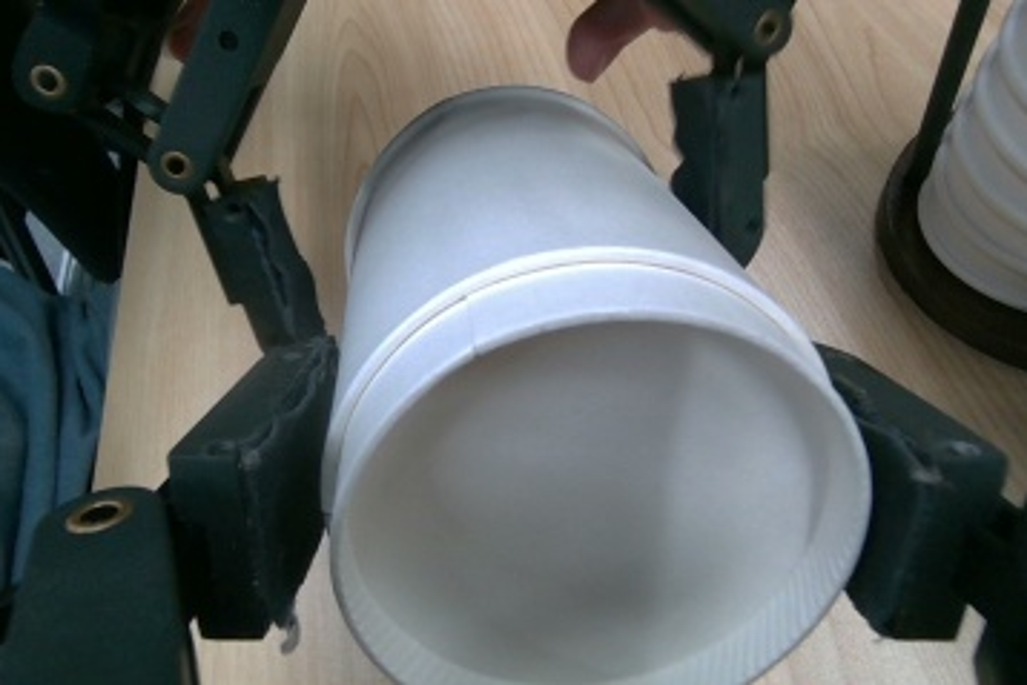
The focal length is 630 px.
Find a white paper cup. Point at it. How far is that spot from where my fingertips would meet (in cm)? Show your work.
Where the fingertips would meet: at (549, 379), depth ≈ 11.2 cm
White paper cup: at (598, 471), depth ≈ 6.9 cm
Ahead = object depth - fingertip depth = 6.9 - 11.2 = -4.3 cm
Right of the fingertips ≈ 0.2 cm
Down from the fingertips ≈ 0.8 cm
Total distance = sqrt(ahead^2 + right^2 + down^2) = sqrt((-4.3)^2 + 0.2^2 + 0.8^2) = 4.4 cm
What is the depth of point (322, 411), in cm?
8.0
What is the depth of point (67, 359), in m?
0.277
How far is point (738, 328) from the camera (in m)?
0.059
